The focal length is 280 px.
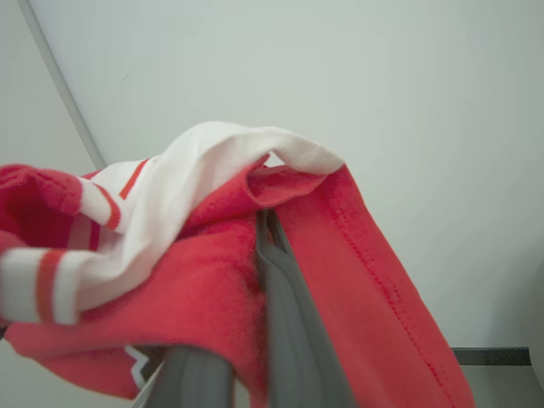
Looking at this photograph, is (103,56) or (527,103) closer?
(527,103)

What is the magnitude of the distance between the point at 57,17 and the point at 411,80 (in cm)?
72.4

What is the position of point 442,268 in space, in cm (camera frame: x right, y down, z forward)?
(31.3, 11.9, 55.1)

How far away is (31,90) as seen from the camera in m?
0.517

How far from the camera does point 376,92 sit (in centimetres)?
46.7

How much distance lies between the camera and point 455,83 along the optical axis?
1.418ft

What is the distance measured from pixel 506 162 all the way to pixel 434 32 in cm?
22.2

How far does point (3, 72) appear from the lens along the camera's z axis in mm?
477

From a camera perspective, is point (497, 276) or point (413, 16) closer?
point (413, 16)

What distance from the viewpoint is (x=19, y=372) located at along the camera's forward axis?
49.9cm

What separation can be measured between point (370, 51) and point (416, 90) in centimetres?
9.3

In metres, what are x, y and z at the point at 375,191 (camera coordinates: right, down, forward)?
(0.186, -0.024, 0.531)

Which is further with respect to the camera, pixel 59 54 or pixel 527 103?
pixel 59 54

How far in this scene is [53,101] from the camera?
55.9cm

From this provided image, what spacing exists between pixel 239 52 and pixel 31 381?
2.589ft

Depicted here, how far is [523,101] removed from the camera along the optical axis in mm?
416

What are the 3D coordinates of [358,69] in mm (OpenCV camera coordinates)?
(139, -216, 462)

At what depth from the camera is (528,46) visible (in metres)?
0.390

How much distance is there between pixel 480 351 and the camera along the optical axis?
0.596 meters

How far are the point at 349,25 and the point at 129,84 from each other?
1.547 feet

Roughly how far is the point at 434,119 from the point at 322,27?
227 mm
